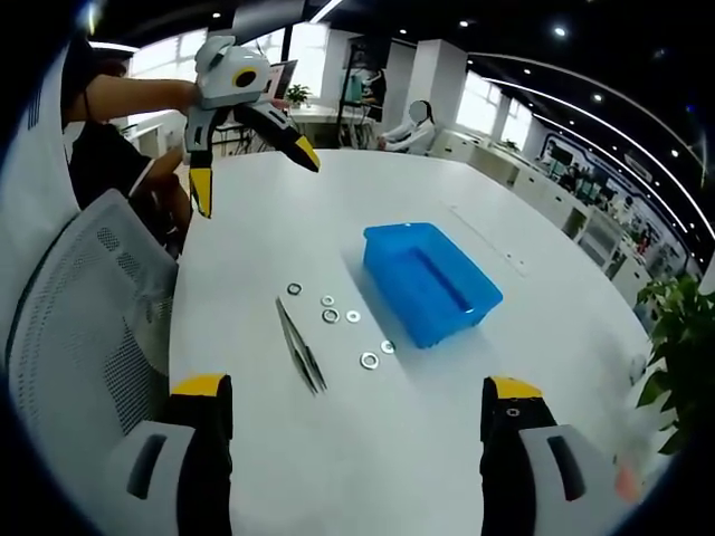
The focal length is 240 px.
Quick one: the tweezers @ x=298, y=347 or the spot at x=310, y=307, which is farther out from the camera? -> The spot at x=310, y=307.
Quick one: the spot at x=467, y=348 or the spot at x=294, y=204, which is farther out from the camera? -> The spot at x=294, y=204.
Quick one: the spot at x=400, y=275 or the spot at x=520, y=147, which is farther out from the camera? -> The spot at x=520, y=147.
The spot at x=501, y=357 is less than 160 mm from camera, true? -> Nope.
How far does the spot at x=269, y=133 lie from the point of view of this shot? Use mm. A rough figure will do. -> Around 234 mm.
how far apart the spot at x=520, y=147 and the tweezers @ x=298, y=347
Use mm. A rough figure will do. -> Around 6832 mm.
